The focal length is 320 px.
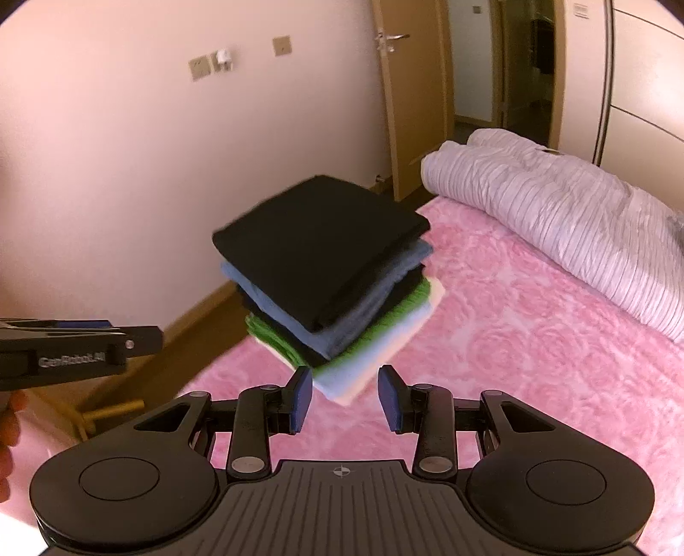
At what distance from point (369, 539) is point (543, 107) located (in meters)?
4.343

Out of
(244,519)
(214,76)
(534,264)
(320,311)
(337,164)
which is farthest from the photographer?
(337,164)

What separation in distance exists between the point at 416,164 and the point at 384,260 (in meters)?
1.671

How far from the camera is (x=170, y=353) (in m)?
1.321

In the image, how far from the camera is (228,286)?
148.1 cm

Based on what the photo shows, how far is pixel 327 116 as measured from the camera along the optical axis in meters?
1.410

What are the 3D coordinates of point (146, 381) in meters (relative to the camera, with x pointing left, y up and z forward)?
(0.889, -0.379, 1.227)

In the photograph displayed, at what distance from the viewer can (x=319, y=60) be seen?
1.206 metres

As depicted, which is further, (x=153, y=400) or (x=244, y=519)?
(x=153, y=400)

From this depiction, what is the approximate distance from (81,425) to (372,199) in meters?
1.397

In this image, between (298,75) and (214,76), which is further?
(298,75)

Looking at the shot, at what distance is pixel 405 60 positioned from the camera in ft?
4.416

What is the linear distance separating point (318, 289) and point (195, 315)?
122.8 centimetres

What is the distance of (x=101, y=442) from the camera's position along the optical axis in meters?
0.054

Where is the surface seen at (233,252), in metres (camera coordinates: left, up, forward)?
(0.159, 0.067, 0.448)

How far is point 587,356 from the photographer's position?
0.465m

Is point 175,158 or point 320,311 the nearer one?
point 320,311

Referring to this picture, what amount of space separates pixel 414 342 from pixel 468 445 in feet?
0.699

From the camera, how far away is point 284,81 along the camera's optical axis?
115.8 centimetres

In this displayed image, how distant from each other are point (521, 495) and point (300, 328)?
34.5 cm

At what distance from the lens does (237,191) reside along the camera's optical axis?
1.292 metres

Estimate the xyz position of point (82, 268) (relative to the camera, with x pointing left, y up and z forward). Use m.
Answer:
(0.980, 0.111, 0.912)

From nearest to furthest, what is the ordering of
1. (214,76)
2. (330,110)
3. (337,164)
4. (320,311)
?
1. (320,311)
2. (214,76)
3. (330,110)
4. (337,164)
